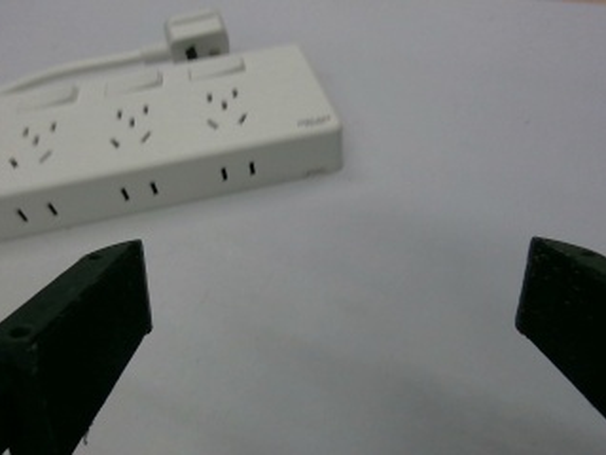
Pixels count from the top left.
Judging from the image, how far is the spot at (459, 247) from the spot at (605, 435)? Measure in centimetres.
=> Close to 7.2 cm.
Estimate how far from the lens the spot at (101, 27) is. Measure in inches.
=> Approximately 12.9 in.
